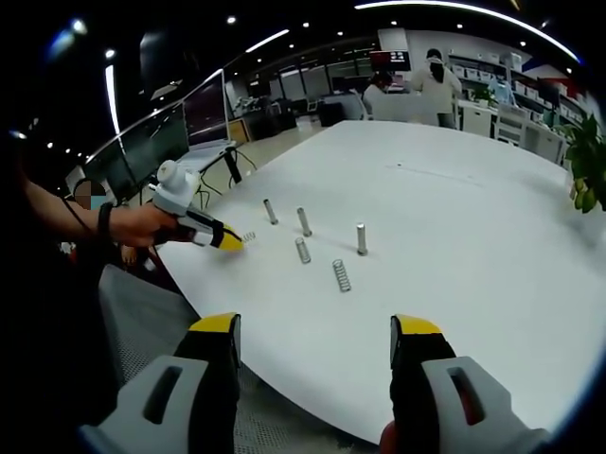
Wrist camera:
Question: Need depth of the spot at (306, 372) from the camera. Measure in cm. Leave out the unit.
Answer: 19.5

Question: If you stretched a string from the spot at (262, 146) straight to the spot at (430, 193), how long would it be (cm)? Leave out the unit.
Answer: 429.9

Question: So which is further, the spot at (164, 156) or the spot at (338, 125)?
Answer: spot at (164, 156)

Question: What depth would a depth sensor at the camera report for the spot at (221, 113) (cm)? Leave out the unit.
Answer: 48.3

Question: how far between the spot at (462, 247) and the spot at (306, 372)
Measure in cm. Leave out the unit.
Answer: 30.5

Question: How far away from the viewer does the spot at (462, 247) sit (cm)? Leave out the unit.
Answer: 26.7

